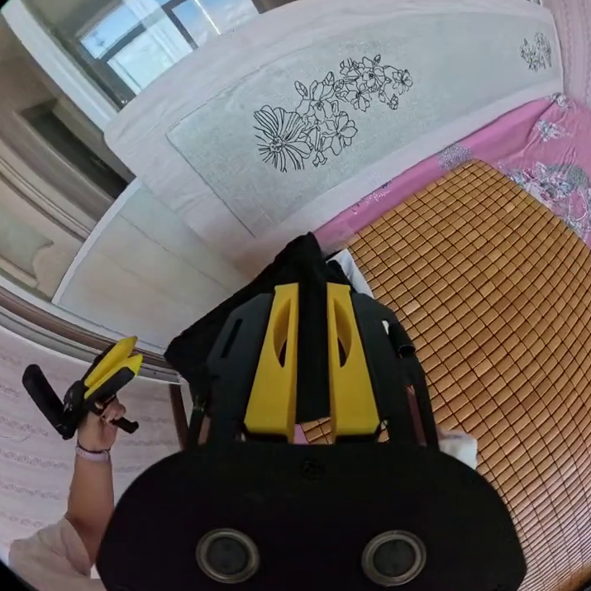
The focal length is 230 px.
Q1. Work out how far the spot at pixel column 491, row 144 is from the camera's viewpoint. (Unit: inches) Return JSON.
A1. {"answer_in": 18.1}

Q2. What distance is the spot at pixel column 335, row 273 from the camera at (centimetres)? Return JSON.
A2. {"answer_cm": 44.5}

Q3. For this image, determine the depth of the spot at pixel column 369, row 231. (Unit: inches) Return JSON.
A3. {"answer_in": 21.5}

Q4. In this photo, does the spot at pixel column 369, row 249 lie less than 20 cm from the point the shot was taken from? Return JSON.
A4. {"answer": false}

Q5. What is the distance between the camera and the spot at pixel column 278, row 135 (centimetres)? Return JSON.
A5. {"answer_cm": 39.4}

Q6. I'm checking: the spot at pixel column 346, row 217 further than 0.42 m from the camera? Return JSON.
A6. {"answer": true}

